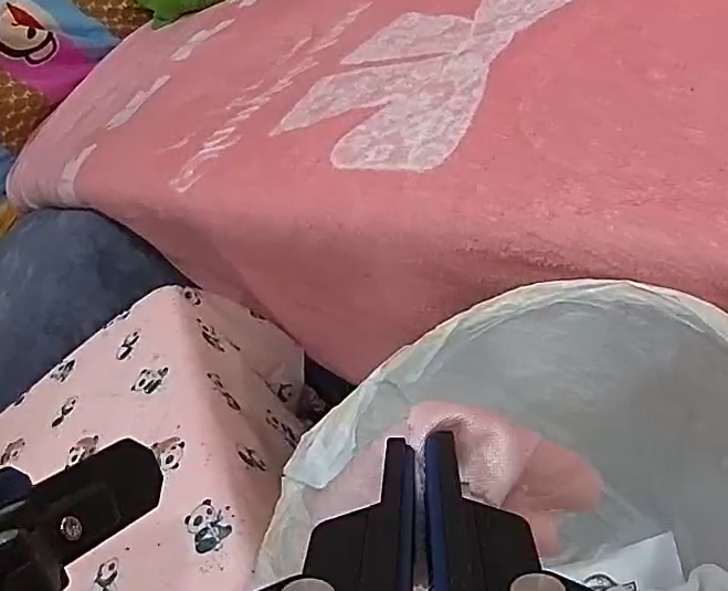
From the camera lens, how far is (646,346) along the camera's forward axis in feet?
1.003

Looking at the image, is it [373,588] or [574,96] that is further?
[574,96]

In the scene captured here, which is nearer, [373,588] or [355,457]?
[373,588]

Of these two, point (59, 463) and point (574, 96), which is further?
point (59, 463)

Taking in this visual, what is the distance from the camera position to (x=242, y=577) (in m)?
0.319

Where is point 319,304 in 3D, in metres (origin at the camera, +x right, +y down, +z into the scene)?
(-0.035, 0.007, 0.546)

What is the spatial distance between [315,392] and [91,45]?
883 mm

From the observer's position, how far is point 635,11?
0.409 meters

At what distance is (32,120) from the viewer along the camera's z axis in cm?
111.7

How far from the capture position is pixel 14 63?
41.96 inches

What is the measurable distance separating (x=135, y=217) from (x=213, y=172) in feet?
0.712

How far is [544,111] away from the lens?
1.264 feet

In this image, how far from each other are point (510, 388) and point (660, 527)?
0.170m

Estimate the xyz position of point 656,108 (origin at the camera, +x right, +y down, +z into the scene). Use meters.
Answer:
(0.156, -0.101, 0.335)

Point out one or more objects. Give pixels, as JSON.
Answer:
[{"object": "pink wrapper", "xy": [517, 462]}]

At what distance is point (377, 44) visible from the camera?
1.936 ft

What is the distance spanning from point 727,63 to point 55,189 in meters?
0.902

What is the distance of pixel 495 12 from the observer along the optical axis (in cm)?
51.4
